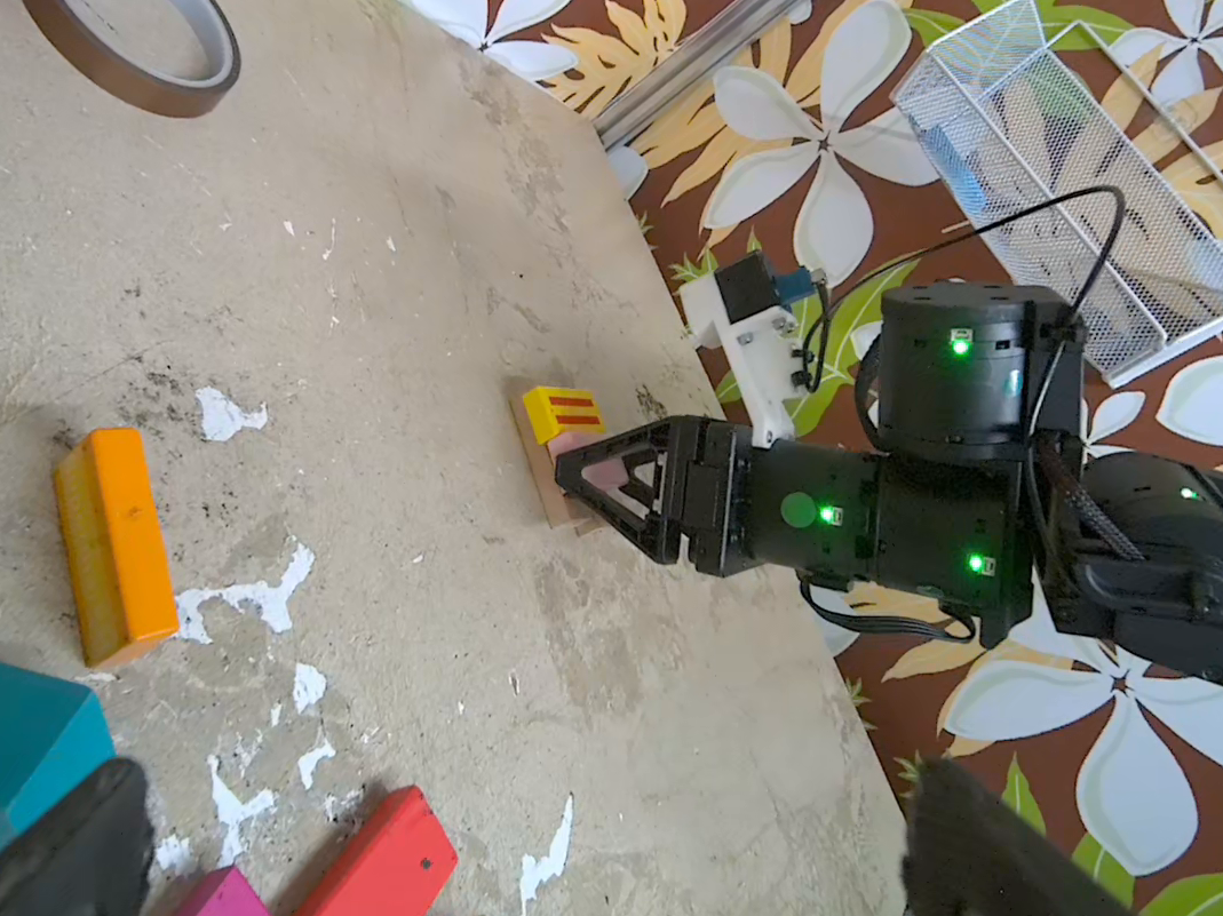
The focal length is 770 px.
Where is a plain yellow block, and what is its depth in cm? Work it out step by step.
Position in the image: (102, 482)
Edge pixels: (95, 431), (134, 656)
Size in pixels = sqrt((134 - 95)**2 + (656 - 431)**2) = 228 px
Physical size ~ 6.0 cm
Depth = focal length * physical size / size in pixels = 770 * 6.0 / 228 = 20.3 cm
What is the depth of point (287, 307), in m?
0.344
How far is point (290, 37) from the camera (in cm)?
44.7
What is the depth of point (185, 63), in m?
0.359
